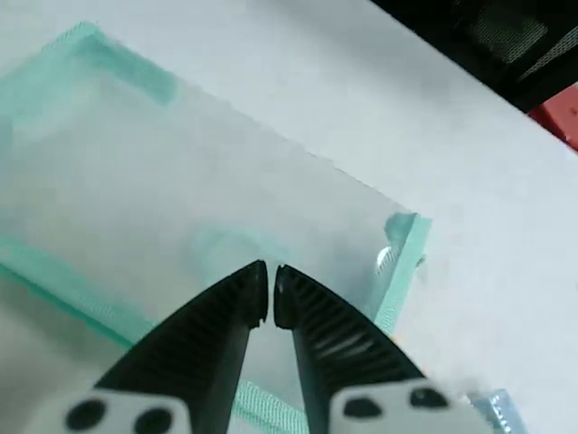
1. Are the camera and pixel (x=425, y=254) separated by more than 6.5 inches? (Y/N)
Y.
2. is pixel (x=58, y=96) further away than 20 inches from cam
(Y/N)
N.
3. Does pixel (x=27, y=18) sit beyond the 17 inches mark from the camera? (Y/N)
N.
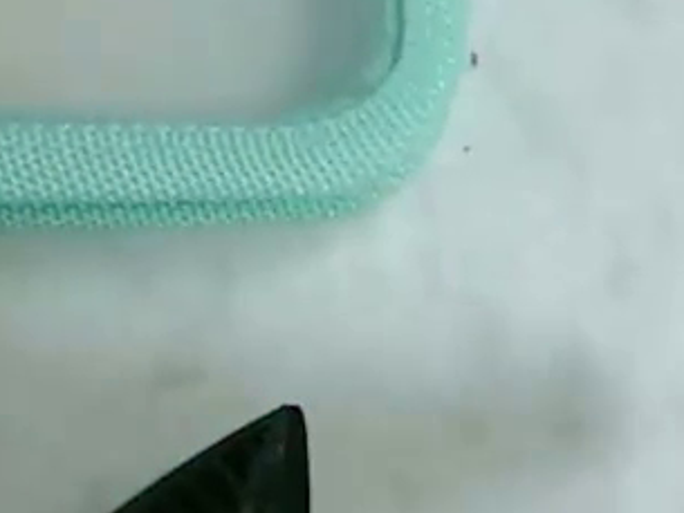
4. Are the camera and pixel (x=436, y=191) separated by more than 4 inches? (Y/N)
Y.
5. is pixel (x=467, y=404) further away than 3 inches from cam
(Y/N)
Y.
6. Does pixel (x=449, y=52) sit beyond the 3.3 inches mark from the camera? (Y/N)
Y.
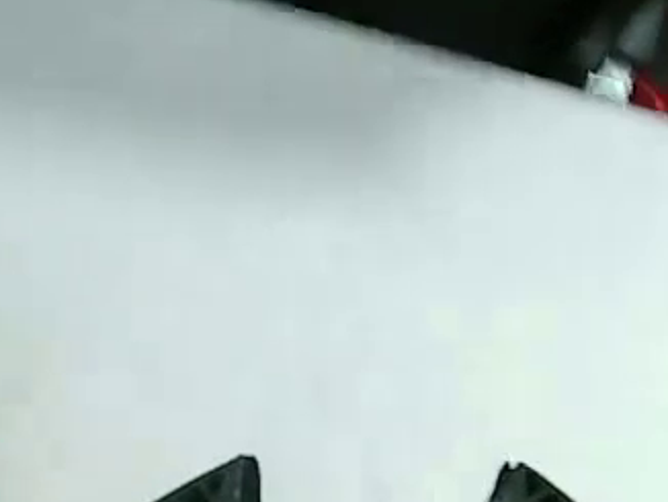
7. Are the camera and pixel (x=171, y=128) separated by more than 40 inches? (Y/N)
N.
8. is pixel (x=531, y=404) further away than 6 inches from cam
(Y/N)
Y.
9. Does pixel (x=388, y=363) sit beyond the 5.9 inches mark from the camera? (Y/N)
Y.
